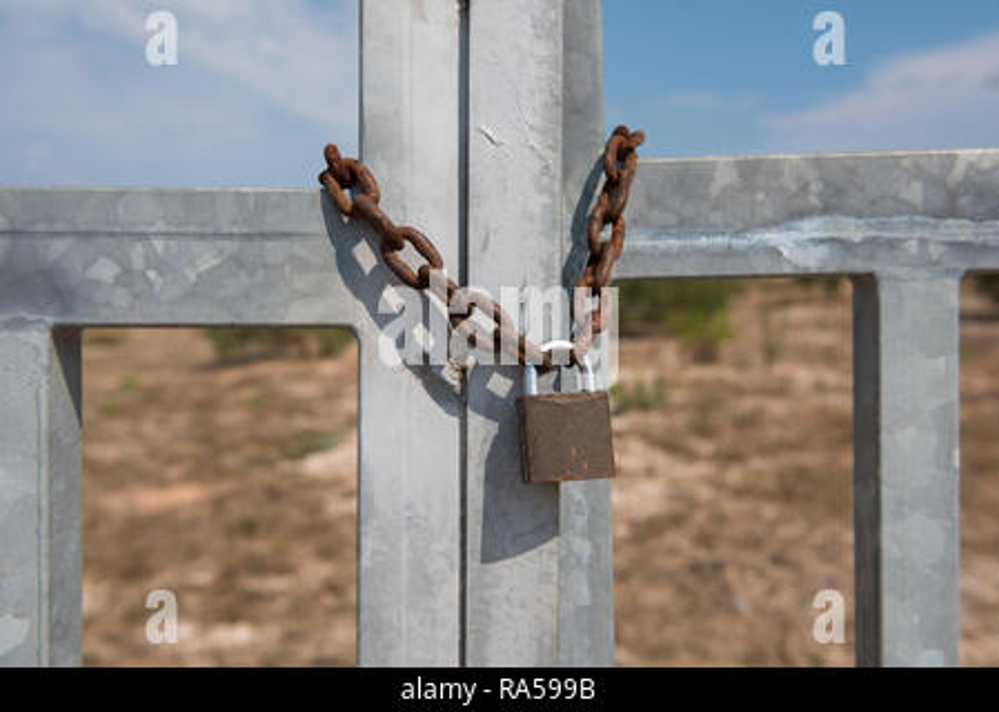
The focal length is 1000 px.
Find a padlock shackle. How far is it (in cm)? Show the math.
Pixel: (559, 345)
Edges: (523, 372), (592, 366)
Span in the image = sqrt((592 - 523)**2 + (372 - 366)**2) = 69 px
Actual span ~ 3.8 cm
Depth = focal length * actual span / span in the image = 1000 * 3.8 / 69 = 55.1 cm
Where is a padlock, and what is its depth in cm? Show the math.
Pixel: (564, 430)
Edges: (552, 341), (570, 479)
Span in the image = sqrt((570 - 552)**2 + (479 - 341)**2) = 139 px
Actual span ~ 7.4 cm
Depth = focal length * actual span / span in the image = 1000 * 7.4 / 139 = 53.2 cm
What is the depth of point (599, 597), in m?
0.571
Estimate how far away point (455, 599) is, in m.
0.564
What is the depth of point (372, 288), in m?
0.561
